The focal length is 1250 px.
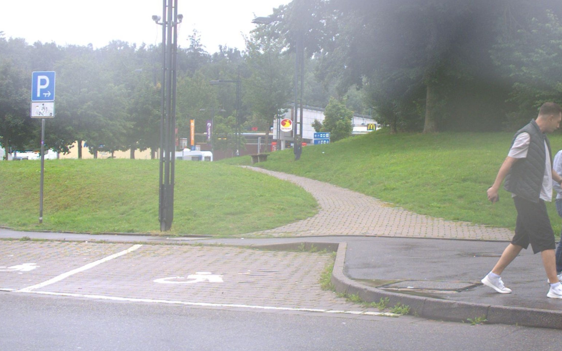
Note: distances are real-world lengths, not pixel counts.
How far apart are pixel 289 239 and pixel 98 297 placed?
6903 mm

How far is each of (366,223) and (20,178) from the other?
1106cm

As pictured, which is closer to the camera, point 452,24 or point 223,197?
point 223,197

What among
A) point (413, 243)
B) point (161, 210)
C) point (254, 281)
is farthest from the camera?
point (161, 210)

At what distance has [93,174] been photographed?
98.1 feet

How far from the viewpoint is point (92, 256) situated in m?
19.1

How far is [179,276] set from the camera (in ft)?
53.4

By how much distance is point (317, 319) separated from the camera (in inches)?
475

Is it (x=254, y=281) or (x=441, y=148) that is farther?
(x=441, y=148)

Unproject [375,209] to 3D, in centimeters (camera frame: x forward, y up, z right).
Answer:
(2574, -69, 193)

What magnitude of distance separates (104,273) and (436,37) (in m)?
33.5

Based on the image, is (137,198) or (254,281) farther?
(137,198)

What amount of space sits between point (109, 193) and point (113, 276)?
466 inches

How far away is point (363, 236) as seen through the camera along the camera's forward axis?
811 inches

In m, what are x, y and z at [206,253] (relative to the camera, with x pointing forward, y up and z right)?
(19.40, -1.20, -1.15)

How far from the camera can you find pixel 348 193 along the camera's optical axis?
30304 millimetres

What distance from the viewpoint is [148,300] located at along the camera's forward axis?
1388 cm

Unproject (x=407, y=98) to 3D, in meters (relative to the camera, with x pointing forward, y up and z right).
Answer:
(53.67, 3.29, 5.40)

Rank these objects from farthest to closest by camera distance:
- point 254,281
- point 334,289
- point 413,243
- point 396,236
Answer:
1. point 396,236
2. point 413,243
3. point 254,281
4. point 334,289

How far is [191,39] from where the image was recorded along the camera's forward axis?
23358 mm

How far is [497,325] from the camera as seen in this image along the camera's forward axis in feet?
36.9

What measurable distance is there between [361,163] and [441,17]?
791cm

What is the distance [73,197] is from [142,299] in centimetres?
1475
